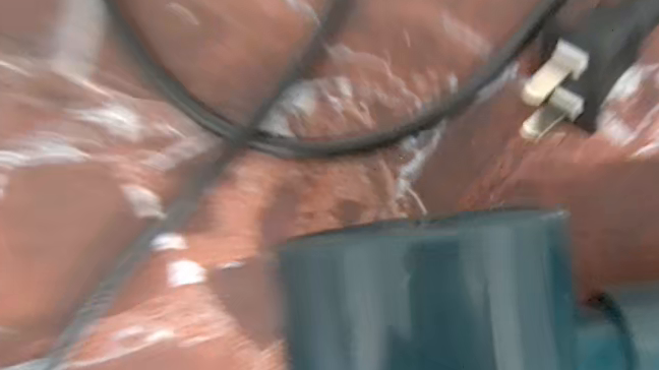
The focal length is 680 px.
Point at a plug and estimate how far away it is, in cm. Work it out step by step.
Pixel: (591, 49)
Endpoints: (548, 27), (621, 75)
Apparent size = √((621 - 548)² + (75 - 27)²) = 87 px
Real size ≈ 2.4 cm
Distance from the camera = focal length · real size / apparent size = 680 · 2.4 / 87 = 18.8 cm
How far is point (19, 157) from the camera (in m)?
0.18
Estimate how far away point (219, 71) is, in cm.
18.2
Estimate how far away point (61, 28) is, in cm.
17.7
